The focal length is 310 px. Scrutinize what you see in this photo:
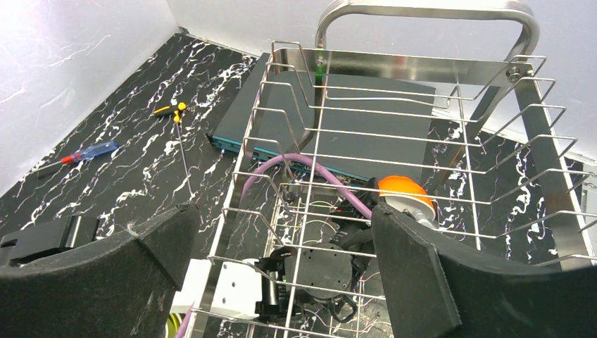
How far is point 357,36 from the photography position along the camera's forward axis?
0.70 metres

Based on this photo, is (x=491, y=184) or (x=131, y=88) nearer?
(x=491, y=184)

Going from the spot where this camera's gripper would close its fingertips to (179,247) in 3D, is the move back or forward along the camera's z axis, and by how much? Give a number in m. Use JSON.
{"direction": "back", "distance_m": 0.025}

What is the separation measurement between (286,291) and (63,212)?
1.828 ft

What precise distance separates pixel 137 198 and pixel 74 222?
41.2 centimetres

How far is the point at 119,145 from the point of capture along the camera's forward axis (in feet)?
2.36

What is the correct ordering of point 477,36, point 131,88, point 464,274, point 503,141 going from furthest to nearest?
point 131,88
point 503,141
point 477,36
point 464,274

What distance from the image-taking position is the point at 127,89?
81.4 centimetres

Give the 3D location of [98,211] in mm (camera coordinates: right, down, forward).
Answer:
(-422, 83, 636)

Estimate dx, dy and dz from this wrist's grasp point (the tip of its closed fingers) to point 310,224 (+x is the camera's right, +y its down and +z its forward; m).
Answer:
(0.031, 0.086, 0.453)

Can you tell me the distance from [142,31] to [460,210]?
0.92 meters

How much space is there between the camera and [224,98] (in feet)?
2.57

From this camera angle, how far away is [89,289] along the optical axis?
0.07m

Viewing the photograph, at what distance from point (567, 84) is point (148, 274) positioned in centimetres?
76.4

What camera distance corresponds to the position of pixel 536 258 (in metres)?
0.55

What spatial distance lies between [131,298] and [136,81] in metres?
0.89

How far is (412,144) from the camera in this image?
0.64 m

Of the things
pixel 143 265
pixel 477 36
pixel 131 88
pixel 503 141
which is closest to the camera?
pixel 143 265

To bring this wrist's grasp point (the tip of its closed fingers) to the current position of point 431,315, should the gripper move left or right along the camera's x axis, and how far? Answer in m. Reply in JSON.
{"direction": "right", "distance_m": 0.044}

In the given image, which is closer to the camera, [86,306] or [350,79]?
[86,306]

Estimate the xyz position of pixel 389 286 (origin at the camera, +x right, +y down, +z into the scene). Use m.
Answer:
(0.036, 0.045, 0.120)

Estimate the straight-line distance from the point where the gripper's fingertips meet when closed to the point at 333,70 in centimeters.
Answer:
21.9

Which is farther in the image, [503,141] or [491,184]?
[503,141]

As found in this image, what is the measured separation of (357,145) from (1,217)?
76.6 cm

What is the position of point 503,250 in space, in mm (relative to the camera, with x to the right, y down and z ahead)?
(377, 144, 559)

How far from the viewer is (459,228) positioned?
1.917ft

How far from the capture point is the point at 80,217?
0.27 metres
